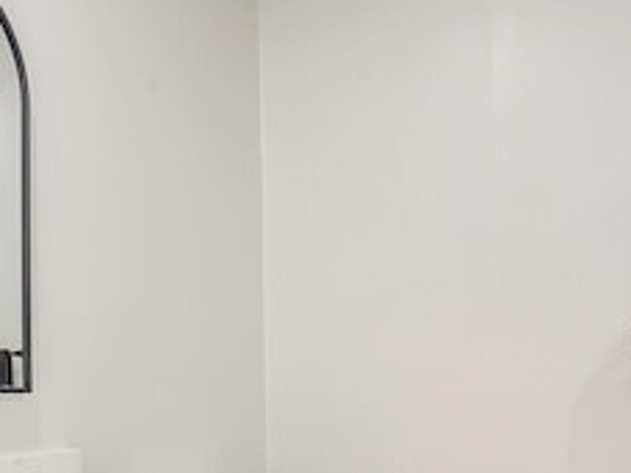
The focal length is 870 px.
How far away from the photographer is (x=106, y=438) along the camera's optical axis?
1.71 m

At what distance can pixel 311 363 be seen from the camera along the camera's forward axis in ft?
7.65

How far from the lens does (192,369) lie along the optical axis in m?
2.04

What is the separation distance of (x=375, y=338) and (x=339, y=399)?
0.60 ft

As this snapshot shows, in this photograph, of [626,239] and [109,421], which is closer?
[109,421]

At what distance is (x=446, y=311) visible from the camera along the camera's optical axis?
7.22 ft

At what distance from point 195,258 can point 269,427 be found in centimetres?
57

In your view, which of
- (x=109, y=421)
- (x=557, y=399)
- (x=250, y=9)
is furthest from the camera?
(x=250, y=9)

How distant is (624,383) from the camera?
202 cm

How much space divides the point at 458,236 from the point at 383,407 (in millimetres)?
456

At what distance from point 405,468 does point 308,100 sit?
100cm

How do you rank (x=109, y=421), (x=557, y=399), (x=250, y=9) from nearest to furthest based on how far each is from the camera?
1. (x=109, y=421)
2. (x=557, y=399)
3. (x=250, y=9)

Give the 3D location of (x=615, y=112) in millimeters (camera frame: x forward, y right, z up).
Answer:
(2119, 631, 253)

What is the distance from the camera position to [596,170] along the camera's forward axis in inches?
83.3

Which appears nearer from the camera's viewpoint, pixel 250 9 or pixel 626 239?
pixel 626 239

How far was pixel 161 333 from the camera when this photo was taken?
76.3 inches

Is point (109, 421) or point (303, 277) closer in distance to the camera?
point (109, 421)

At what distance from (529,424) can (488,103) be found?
2.49 ft

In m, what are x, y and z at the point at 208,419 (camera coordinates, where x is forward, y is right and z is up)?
(2.09, -0.26, -0.45)

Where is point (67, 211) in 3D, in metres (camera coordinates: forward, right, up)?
(1.68, -0.49, 0.05)

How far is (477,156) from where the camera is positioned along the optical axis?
7.30 feet

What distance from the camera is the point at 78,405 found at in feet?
5.40

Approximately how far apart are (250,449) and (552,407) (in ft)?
2.45
